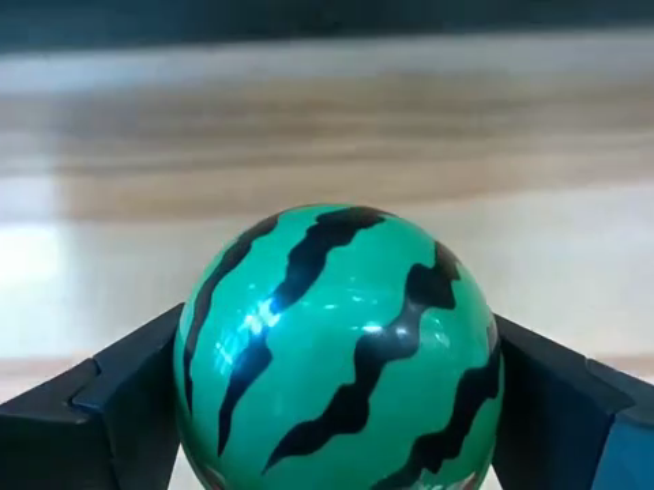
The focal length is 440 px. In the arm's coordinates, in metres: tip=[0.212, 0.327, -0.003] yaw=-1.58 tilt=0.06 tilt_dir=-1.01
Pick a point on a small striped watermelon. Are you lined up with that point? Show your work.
Small striped watermelon: pixel (339, 346)
Going straight down, the gripper lands at: (334, 325)
Error right in the image ≈ -0.005 m
Error up in the image ≈ 0.020 m (as if seen from straight overhead; perspective puts the point's pixel below the landing spot)
Image right, in the arm's axes = (cos(yaw), sin(yaw)) = (cos(-1.58), sin(-1.58)) = (-0.009, -1.000)
Image up, in the arm's axes = (-sin(yaw), cos(yaw)) = (1.000, -0.009)
Move = error right · image right + error up · image up = -0.005 · (-0.009, -1.000) + 0.020 · (1.000, -0.009) = (0.020, 0.005) m
New position = tip + move = (0.212, 0.327) + (0.020, 0.005) = (0.232, 0.332) m
Length of the move = √(0.020² + 0.005²) = 0.021 m
Lined up (within 0.02 m)? 0.021 ≥ 0.02, so no
